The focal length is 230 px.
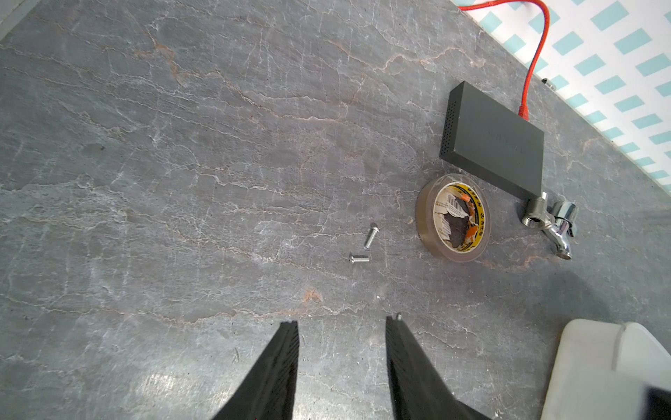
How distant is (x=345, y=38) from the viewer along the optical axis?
286 mm

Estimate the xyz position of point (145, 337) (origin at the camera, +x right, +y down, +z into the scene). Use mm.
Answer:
(-151, 98, 183)

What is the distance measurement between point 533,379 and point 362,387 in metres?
0.244

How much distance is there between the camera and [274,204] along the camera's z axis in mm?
230

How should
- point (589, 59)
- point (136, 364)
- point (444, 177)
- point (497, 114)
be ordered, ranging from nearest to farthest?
point (136, 364)
point (444, 177)
point (497, 114)
point (589, 59)

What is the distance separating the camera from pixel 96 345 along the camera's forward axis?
0.173 metres

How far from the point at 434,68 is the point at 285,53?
0.683 feet

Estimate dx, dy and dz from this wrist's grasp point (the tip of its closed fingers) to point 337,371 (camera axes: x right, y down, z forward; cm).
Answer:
(-0.1, 10.1, 13.1)

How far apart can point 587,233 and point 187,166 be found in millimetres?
587

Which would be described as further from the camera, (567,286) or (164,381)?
(567,286)

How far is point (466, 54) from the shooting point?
357mm

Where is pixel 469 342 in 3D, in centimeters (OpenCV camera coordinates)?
(15.8, 15.6, 28.1)

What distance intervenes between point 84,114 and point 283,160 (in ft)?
0.532

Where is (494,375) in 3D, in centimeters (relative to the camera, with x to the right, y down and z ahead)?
(19.1, 19.7, 28.5)

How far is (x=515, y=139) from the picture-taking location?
0.328 m

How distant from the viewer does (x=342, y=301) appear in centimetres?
23.8

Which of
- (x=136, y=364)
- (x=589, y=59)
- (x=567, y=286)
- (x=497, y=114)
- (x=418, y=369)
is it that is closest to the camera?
(x=418, y=369)

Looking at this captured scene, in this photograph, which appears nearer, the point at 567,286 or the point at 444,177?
the point at 444,177

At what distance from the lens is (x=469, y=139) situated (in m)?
0.297

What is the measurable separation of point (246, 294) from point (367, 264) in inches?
4.82

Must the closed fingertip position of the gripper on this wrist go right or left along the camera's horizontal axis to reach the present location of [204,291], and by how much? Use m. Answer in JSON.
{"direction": "left", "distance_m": 0.115}

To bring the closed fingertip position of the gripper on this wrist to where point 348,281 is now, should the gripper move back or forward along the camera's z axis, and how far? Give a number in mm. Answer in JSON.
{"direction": "forward", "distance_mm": 148}

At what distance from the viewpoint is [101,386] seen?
0.558ft

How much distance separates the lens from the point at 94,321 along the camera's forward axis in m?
0.174

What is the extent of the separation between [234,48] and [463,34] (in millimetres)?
340

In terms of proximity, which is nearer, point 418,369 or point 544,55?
point 418,369

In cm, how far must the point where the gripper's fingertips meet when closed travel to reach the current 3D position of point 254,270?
14.3
